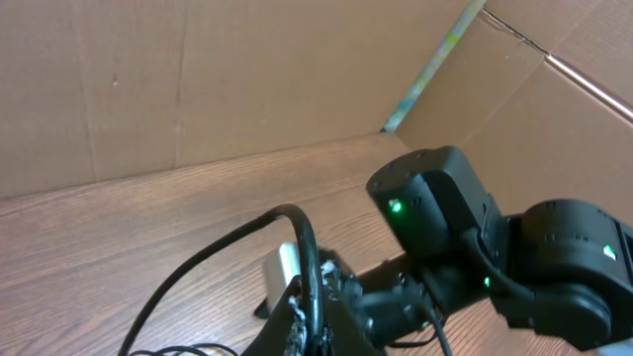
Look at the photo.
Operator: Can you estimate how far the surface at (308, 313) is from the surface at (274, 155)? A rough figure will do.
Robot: 79 cm
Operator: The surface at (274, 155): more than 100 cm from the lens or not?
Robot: no
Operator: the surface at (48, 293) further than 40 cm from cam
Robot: yes
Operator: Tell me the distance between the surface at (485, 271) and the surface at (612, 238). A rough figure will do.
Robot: 8 cm
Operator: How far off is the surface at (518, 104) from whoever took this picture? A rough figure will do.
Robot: 82 cm
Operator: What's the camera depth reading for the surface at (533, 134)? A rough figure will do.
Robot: 80 cm
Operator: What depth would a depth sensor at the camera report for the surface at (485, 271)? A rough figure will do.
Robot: 21 cm
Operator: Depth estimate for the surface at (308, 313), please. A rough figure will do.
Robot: 7 cm
